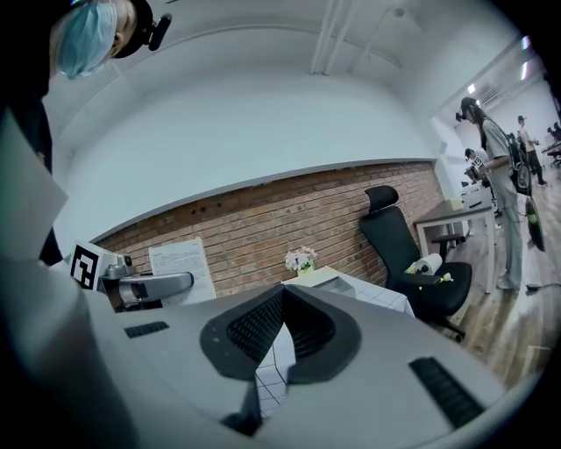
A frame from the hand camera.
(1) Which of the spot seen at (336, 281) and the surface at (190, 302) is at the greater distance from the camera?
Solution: My answer is the spot seen at (336, 281).
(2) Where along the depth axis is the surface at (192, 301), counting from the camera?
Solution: Maybe 156 mm.
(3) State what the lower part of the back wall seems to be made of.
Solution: The lower part of the back wall appears to be made of brick.
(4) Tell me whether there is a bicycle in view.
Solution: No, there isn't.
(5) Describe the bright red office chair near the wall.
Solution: The office chair near the wall is black rather than red, and it has a headrest.
